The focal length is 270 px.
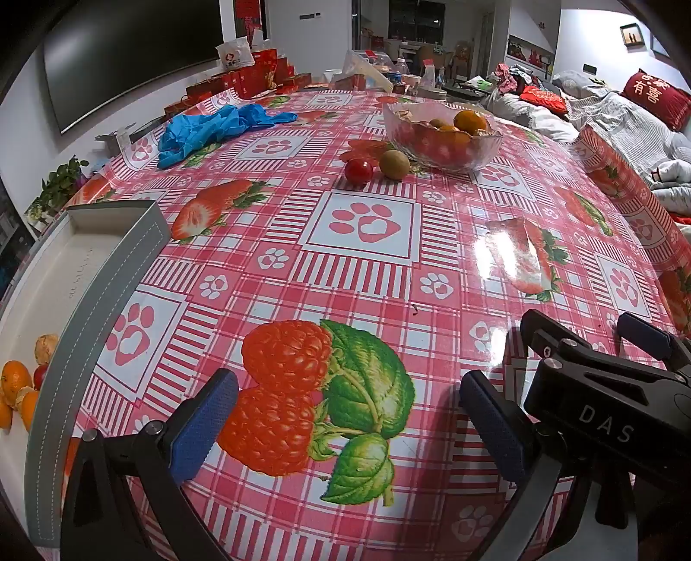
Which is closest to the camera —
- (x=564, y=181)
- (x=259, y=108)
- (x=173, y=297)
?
(x=173, y=297)

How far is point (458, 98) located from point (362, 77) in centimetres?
25.9

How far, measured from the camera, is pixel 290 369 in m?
0.117

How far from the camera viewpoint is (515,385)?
109mm

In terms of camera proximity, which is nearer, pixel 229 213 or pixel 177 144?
pixel 229 213

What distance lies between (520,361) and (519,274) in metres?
0.064

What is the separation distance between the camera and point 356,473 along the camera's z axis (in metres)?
0.090

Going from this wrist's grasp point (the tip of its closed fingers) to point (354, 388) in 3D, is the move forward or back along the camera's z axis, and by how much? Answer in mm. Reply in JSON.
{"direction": "back", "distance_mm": 19}

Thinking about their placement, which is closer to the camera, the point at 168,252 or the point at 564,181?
the point at 168,252

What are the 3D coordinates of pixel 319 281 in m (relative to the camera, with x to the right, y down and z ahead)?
(-0.016, -0.008, 0.147)

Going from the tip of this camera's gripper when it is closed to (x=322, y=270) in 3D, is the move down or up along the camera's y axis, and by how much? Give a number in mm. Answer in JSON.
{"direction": "up", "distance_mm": 49}

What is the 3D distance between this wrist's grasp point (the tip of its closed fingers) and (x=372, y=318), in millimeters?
27

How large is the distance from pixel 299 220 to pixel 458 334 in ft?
0.417

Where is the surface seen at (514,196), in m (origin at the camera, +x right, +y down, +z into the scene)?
(0.159, -0.095, 0.207)

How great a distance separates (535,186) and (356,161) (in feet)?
0.686

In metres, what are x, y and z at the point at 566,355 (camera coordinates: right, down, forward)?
(0.083, 0.023, 0.074)

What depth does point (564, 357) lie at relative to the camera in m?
0.075

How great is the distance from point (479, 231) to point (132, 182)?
416mm

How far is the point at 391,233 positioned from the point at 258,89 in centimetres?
244.3

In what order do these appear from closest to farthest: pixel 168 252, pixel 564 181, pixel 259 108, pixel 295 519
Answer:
pixel 295 519, pixel 168 252, pixel 564 181, pixel 259 108

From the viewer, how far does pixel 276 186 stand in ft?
0.681

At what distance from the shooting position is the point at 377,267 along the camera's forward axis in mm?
153

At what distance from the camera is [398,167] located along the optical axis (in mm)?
200

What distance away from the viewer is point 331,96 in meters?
0.415

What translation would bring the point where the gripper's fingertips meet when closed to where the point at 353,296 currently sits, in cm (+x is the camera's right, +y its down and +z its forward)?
(0.3, -3.4, 1.0)

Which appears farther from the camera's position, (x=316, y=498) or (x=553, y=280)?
(x=553, y=280)

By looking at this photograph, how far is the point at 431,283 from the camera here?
146 mm
